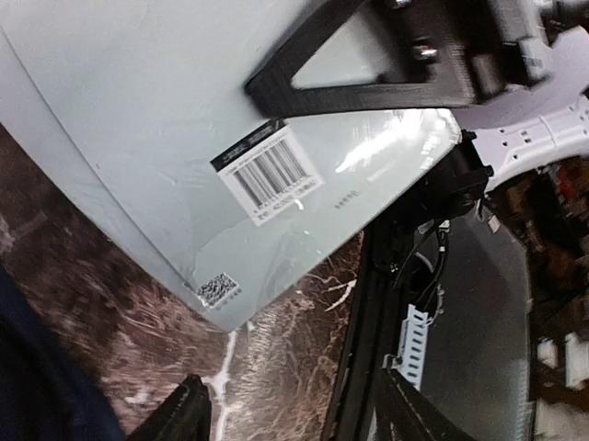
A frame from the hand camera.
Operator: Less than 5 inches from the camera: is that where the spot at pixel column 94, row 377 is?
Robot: No
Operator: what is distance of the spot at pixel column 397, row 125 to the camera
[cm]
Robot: 10.2 centimeters
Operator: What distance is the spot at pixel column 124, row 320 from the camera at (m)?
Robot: 0.219 meters
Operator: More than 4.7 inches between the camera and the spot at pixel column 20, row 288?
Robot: Yes
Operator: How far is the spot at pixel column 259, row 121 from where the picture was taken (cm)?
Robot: 10.2 centimeters
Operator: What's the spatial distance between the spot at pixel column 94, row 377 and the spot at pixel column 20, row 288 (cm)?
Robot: 9.2 centimeters
